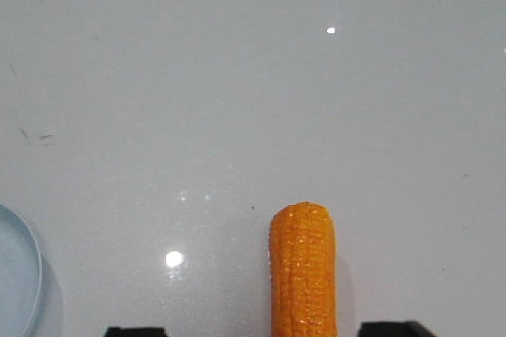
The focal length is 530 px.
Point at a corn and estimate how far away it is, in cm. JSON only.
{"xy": [302, 235], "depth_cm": 33.0}
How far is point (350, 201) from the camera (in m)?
0.40
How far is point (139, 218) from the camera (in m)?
0.41
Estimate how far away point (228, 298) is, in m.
0.36
